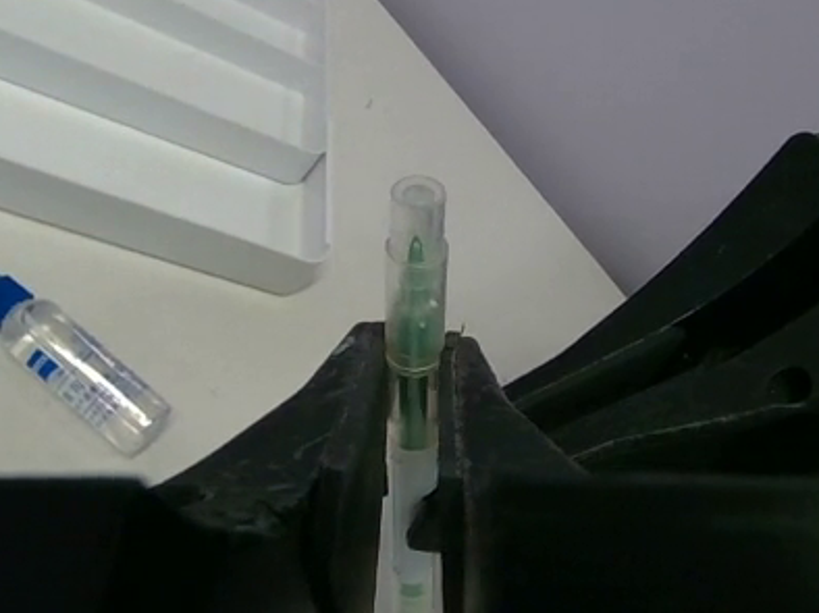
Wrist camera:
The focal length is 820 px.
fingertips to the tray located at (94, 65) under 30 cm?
no
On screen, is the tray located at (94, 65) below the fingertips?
no
